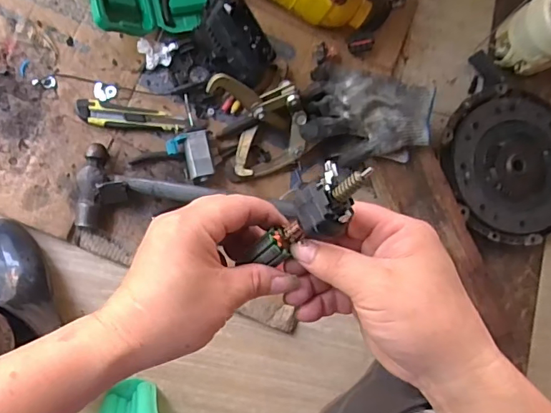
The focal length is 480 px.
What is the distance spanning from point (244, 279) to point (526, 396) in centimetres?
16.3

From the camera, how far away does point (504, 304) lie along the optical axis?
0.82 metres

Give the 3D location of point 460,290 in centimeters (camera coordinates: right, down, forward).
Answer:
(10.1, 4.8, 28.3)

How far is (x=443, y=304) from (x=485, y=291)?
54.7cm

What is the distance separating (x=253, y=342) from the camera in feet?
2.33

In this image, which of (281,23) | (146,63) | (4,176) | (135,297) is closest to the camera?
(135,297)

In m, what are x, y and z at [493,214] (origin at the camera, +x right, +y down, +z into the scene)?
(0.330, 0.015, 0.806)

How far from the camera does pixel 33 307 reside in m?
0.55

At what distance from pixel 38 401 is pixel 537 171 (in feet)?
2.70

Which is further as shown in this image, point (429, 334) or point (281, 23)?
point (281, 23)

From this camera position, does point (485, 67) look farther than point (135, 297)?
Yes

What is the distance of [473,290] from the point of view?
0.77 meters

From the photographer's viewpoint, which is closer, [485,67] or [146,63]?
[146,63]

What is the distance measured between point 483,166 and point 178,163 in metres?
0.48

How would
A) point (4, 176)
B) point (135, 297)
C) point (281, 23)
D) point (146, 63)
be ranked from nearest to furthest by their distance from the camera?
1. point (135, 297)
2. point (4, 176)
3. point (146, 63)
4. point (281, 23)

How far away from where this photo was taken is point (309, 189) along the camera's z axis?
0.29 meters

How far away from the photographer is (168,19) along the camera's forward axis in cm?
73.3

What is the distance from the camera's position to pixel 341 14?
766mm

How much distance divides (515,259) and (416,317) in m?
0.66

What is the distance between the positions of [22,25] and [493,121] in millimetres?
746

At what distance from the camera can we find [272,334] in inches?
28.23

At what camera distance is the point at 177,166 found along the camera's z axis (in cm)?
71.5

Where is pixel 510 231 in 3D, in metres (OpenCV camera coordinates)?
(0.359, 0.043, 0.813)
